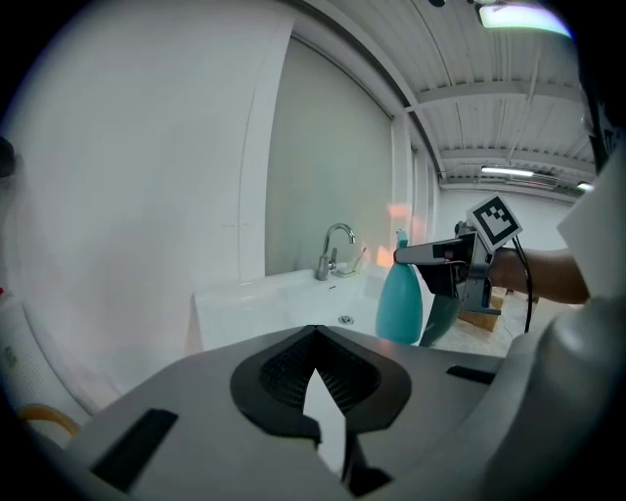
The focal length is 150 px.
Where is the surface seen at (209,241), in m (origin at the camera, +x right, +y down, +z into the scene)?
(-0.328, -0.028, 0.409)

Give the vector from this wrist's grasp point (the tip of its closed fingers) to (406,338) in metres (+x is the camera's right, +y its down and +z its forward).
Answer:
(0.141, 0.088, 0.084)

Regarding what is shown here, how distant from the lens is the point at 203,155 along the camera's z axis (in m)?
0.350

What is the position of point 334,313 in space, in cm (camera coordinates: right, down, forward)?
(9.0, 28.6, 62.8)

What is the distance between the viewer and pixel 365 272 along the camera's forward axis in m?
0.861

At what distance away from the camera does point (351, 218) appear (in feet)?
3.639

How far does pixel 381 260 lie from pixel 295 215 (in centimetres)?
124.3

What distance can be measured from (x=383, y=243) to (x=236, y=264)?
153.1 centimetres

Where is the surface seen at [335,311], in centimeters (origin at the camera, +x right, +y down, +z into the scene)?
(9.6, 28.1, 63.8)

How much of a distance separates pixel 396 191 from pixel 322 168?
4.091ft

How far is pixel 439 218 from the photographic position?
12.132 ft

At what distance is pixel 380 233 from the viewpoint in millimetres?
1473

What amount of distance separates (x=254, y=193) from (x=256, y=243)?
178 mm

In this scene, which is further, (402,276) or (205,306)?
(205,306)

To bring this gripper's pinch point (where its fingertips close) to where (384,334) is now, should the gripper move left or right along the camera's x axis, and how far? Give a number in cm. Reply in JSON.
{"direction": "right", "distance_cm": 11.1}

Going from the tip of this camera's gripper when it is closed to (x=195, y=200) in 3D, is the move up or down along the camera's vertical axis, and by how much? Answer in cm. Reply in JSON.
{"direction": "up", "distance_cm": 20.4}

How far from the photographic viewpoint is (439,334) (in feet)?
3.330

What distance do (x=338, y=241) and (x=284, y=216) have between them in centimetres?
46.6

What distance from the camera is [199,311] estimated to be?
1.044 ft

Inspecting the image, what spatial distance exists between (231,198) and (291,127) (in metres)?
0.580

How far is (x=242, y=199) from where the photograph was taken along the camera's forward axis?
45.5 centimetres

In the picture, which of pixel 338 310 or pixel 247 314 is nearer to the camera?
pixel 247 314

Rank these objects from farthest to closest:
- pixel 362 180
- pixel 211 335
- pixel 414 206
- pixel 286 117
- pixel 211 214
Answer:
pixel 414 206, pixel 362 180, pixel 286 117, pixel 211 214, pixel 211 335

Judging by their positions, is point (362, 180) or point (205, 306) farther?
point (362, 180)

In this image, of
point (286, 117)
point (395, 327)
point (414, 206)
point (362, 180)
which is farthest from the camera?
point (414, 206)

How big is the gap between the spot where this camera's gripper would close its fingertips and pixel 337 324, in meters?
0.531

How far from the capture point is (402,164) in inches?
60.40
